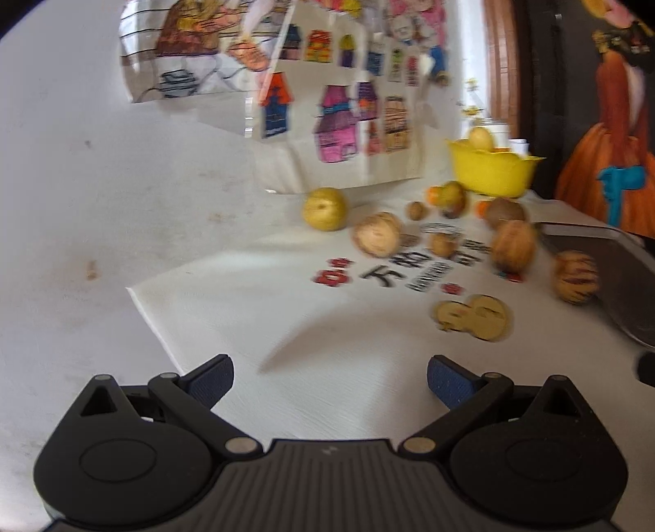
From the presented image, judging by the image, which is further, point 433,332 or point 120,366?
point 120,366

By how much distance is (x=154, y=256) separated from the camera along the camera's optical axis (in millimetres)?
275

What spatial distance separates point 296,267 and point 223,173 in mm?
134

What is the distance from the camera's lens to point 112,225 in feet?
0.763

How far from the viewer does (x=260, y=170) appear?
12.61 inches

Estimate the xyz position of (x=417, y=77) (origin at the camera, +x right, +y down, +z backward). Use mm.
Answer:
(162, -382, -451)

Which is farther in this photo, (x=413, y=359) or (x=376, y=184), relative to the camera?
(x=376, y=184)

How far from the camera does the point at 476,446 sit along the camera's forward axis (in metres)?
0.055

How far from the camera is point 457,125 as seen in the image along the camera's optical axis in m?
0.597

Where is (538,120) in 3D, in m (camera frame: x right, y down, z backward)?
(0.615, -0.481, -0.643)

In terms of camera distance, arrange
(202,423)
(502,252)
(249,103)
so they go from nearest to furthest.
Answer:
(202,423) → (502,252) → (249,103)

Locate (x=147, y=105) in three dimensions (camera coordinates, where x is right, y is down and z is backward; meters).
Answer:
(-0.172, -0.167, -0.210)

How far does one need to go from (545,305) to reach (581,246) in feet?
0.701

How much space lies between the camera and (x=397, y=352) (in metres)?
0.187

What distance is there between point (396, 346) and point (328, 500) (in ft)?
0.519

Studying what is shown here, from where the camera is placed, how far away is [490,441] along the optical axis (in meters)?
0.056

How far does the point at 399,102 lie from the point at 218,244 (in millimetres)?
379

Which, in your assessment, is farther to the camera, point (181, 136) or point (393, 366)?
point (181, 136)

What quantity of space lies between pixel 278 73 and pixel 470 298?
1.025 ft

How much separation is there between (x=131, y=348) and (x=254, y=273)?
0.154 meters

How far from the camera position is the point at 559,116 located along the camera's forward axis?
60.8 centimetres

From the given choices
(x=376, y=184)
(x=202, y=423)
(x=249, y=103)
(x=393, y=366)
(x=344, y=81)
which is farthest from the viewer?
(x=376, y=184)

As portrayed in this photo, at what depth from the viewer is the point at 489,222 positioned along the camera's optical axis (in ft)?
1.197
